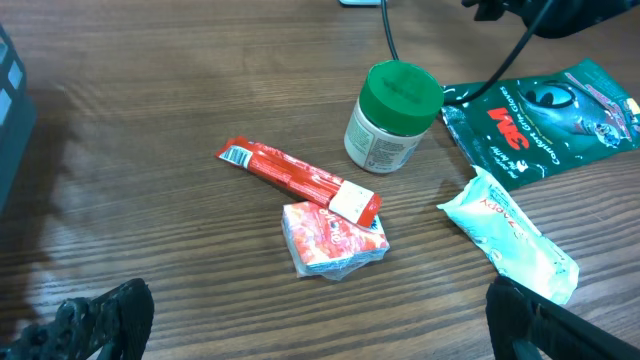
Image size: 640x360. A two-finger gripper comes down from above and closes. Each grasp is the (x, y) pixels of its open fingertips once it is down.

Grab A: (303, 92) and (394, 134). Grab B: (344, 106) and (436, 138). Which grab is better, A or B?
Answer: B

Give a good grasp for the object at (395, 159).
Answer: [[349, 92], [438, 134]]

